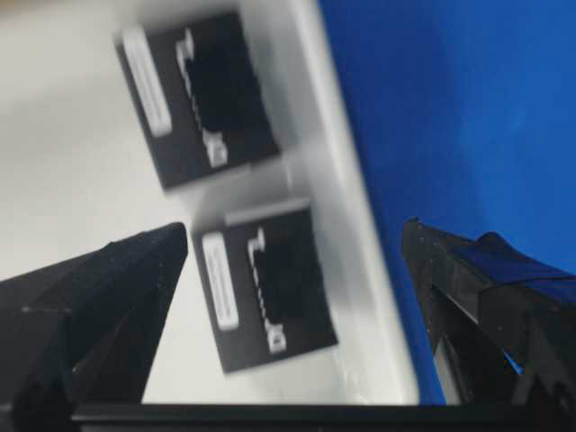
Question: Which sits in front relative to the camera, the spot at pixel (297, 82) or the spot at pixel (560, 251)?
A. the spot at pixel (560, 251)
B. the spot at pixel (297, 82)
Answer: B.

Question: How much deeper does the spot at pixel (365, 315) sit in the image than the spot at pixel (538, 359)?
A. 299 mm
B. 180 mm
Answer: B.

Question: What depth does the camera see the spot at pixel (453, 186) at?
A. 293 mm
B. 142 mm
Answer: A.

